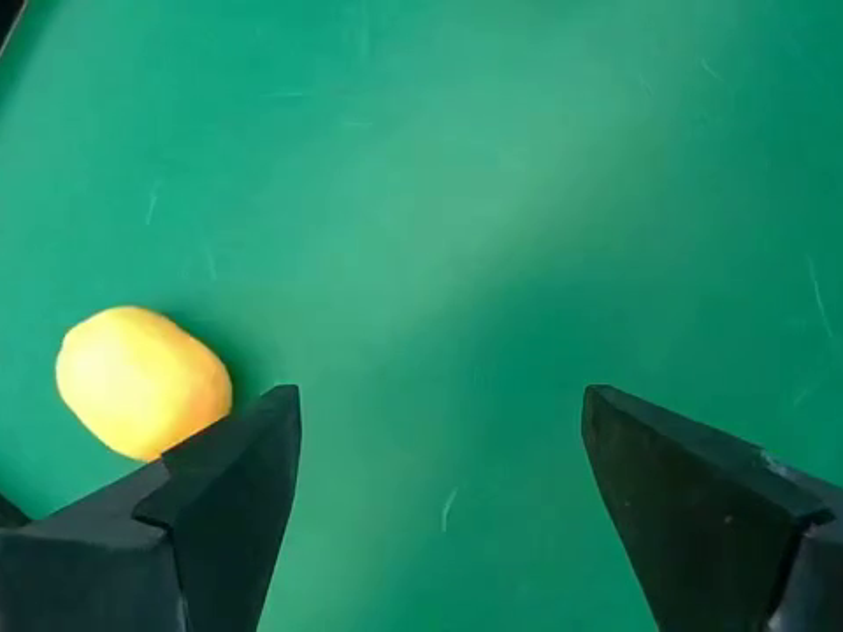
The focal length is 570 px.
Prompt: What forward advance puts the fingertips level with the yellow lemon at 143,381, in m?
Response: Approx. 0.091 m.

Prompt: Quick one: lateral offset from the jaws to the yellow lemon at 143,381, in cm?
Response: 10.2 cm to the left.

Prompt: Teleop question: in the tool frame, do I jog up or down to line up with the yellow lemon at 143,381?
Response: Down.

